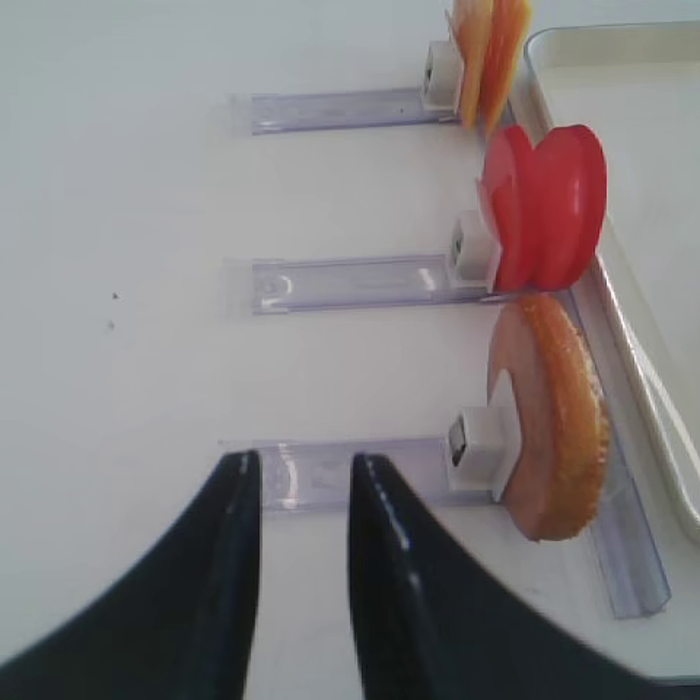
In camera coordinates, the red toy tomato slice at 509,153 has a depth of 0.343 m.
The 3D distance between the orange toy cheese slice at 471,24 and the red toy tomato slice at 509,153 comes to 0.121 m.
